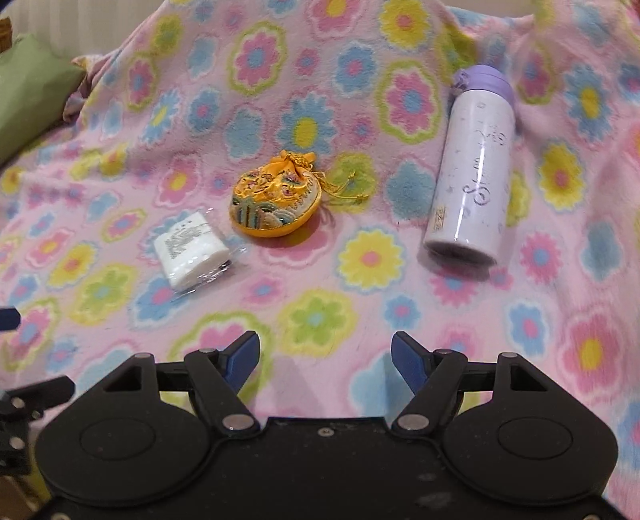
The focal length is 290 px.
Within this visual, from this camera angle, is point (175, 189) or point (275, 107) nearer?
point (275, 107)

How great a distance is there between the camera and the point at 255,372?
161 mm

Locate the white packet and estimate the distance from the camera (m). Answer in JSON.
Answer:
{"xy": [191, 249], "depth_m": 0.200}

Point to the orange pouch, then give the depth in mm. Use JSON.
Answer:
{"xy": [275, 203], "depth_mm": 222}

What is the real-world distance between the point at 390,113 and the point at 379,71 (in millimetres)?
41

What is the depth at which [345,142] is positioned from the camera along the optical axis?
0.840 ft

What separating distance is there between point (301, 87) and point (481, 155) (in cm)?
17.5

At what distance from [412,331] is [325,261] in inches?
3.47

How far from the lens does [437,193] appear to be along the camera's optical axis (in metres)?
0.22

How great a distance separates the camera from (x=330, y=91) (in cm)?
24.3

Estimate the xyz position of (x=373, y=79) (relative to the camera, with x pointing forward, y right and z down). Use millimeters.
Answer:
(228, 41, -164)

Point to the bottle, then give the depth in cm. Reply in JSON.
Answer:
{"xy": [472, 172], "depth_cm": 20.0}

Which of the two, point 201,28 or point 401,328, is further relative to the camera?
point 201,28

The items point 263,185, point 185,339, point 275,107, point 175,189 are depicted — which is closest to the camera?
point 185,339

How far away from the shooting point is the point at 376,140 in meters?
0.25

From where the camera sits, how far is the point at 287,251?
0.24 m

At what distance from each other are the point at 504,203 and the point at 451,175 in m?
0.05

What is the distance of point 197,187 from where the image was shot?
0.29 m

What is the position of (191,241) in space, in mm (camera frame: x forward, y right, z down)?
(204, -101, -17)

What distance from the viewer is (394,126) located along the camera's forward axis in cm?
23.9
